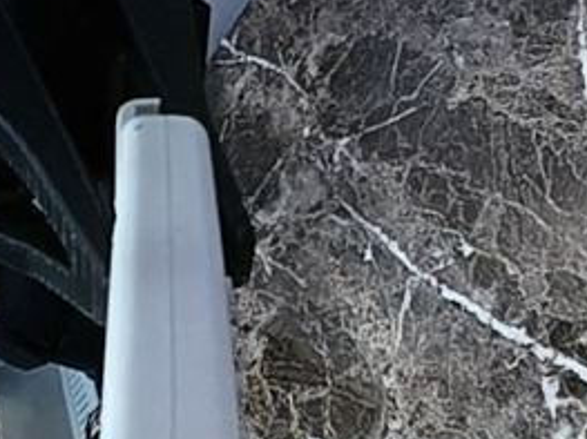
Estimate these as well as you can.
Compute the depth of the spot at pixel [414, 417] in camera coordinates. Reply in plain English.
The distance from the camera to the spot at pixel [414, 417] is 39.0 cm.
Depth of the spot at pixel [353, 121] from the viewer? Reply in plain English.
The camera is separated from the spot at pixel [353, 121] by 51.0 cm.
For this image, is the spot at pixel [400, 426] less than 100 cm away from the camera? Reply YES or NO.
YES
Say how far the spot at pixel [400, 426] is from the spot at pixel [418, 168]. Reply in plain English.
The distance of the spot at pixel [400, 426] from the spot at pixel [418, 168] is about 15.1 cm.
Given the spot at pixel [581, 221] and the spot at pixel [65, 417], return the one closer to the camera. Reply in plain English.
Comparing how far the spot at pixel [581, 221] and the spot at pixel [65, 417] are from the camera, the nearer is the spot at pixel [581, 221].
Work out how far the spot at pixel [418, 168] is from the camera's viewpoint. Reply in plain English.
Looking through the camera, the spot at pixel [418, 168] is about 45.1 cm away.
